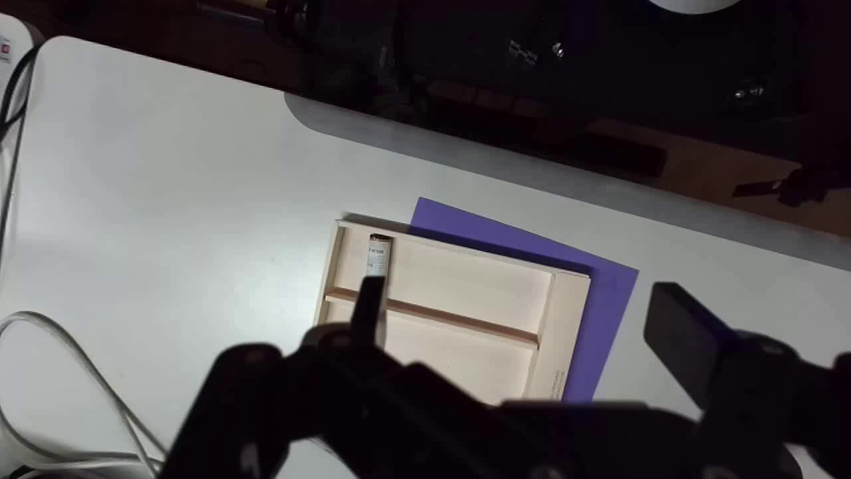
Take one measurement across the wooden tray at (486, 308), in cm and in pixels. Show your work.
True span ≈ 29.0 cm
Edge pixels: (322, 285), (573, 347)
Span in the image = √((573 − 322)² + (347 − 285)²) = 259 px
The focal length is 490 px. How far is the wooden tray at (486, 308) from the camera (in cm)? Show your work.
Depth = focal length × true span / span in the image = 490 × 29.0 / 259 = 54.9 cm
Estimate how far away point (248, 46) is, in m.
1.29
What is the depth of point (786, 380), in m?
0.10
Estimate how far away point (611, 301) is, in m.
0.54
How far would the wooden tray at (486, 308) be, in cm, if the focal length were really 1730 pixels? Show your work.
Depth = focal length × true span / span in the image = 1730 × 29.0 / 259 = 193.7 cm
